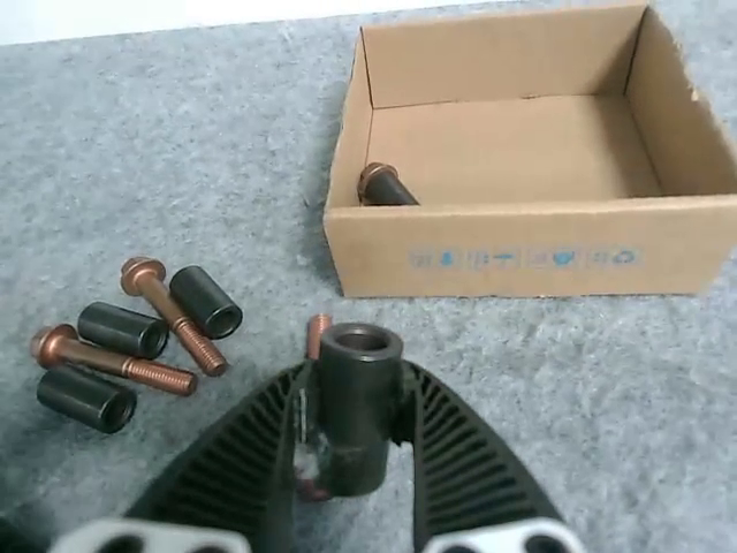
### The cardboard box @ (530, 255) is how far from the camera?
1. 200mm
2. 325mm
1

### So how far is the point at (407, 323) from the cardboard box @ (530, 255)?
1. 39mm
2. 26mm
3. 58mm
4. 17mm
3

### Please report the distance between the lens and the point at (288, 232).
1. 564mm
2. 122mm
3. 263mm
3

